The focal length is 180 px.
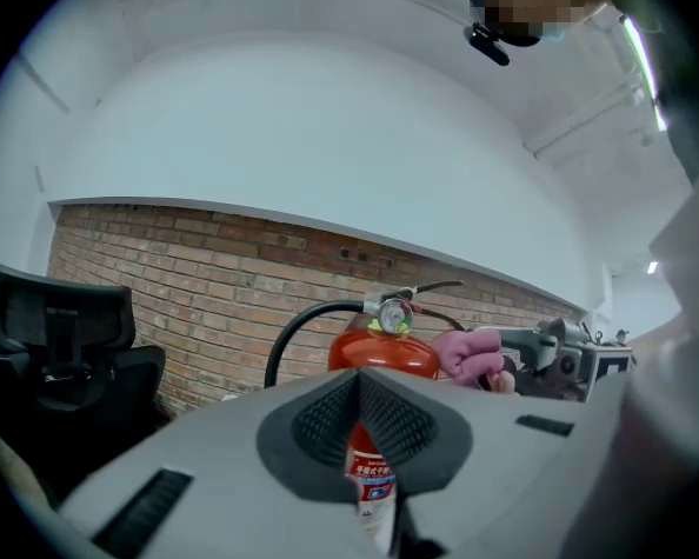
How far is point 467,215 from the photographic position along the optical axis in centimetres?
68.4

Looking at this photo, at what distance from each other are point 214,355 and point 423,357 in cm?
75.0

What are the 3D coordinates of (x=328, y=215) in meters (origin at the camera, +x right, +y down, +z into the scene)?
(-0.068, -0.206, 0.557)

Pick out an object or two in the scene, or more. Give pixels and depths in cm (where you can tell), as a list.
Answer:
- brick wall (205,272): 58.9 cm
- extinguisher (381,352): 16.0 cm
- cloth (466,355)
- chair (52,343)

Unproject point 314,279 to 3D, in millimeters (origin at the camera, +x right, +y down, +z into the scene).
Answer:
(-133, 0, 673)

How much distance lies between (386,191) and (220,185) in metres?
0.58

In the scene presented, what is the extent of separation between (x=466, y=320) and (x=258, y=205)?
1.04m

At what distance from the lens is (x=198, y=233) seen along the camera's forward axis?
0.59 m

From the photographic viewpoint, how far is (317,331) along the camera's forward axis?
65.5 centimetres

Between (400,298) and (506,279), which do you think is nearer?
(400,298)

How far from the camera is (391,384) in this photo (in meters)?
0.08

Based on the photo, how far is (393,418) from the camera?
0.07 m

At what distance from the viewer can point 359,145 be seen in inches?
23.70

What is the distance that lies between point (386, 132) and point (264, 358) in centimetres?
105.7

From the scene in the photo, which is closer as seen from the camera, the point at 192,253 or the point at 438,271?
the point at 192,253

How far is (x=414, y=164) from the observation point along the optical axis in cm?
64.8

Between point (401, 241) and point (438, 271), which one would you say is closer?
point (401, 241)

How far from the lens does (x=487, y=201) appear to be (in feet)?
2.39
